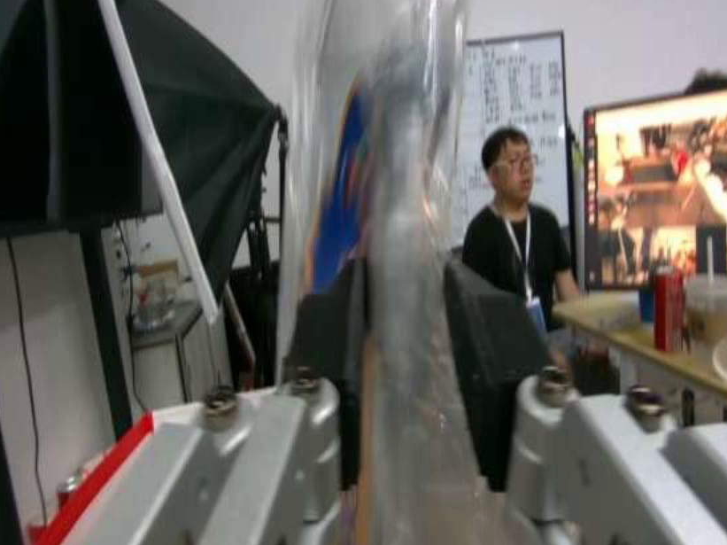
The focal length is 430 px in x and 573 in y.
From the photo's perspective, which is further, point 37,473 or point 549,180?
point 549,180

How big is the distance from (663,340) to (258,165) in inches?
45.69

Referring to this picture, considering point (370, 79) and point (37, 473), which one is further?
point (37, 473)

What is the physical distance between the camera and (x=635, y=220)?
1084 millimetres

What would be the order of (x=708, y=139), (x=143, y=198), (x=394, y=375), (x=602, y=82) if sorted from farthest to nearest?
(x=602, y=82)
(x=143, y=198)
(x=708, y=139)
(x=394, y=375)

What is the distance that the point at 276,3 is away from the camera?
8.381ft

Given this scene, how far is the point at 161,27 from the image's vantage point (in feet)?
3.65

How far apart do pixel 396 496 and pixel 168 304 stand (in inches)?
75.13

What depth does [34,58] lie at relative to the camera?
2.630ft

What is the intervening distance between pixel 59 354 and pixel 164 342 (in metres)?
0.60

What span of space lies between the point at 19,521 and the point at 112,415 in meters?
0.48

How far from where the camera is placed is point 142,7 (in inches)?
42.60

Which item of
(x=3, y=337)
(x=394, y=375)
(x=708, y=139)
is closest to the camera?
(x=394, y=375)

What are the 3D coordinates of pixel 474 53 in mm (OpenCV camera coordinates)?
(649, -957, 2512)

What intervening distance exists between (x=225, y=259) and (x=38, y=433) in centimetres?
50.1

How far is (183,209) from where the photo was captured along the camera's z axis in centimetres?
112.4

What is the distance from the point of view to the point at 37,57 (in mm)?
810

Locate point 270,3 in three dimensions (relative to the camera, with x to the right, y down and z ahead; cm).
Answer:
(-54.8, -119.3, 255.6)

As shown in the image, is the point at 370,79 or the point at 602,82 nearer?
the point at 370,79

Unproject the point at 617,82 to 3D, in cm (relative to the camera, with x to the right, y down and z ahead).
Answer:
(147.2, -82.2, 246.6)

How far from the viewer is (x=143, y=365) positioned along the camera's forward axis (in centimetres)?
159.1

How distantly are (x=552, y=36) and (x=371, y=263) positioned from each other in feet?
9.04

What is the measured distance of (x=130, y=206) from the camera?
3.817ft
